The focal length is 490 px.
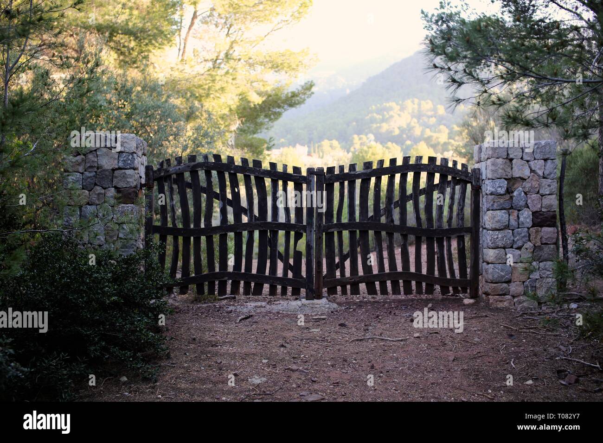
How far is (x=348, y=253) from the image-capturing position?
21.9ft

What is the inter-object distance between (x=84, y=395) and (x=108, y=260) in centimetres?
126

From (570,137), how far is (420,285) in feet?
8.71

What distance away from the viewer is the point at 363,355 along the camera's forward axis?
4746 millimetres

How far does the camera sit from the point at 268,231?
21.1 ft

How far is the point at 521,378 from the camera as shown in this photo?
13.6 ft

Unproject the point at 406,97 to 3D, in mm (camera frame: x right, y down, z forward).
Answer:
(10622, -12545, 49656)

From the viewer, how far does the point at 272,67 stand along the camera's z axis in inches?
633

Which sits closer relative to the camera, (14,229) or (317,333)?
(14,229)

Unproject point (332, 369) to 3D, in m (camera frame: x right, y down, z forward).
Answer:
(0.28, 1.32, 4.38)

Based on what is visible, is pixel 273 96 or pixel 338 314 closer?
pixel 338 314

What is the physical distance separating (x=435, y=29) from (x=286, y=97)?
1164 cm

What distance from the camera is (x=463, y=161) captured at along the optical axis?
1905cm

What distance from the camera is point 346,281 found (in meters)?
6.47

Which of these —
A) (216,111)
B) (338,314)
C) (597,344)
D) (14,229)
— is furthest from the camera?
(216,111)

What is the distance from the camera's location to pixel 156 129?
31.0ft

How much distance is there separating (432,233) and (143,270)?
371 cm

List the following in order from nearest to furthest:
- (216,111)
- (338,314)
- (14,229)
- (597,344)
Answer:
(14,229), (597,344), (338,314), (216,111)

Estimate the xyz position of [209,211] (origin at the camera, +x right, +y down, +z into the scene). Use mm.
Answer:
(-1188, -129, 6367)

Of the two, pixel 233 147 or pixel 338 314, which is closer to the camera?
pixel 338 314

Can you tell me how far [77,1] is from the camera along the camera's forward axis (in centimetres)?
387

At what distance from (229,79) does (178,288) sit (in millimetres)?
9325

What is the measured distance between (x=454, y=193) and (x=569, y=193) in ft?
15.6
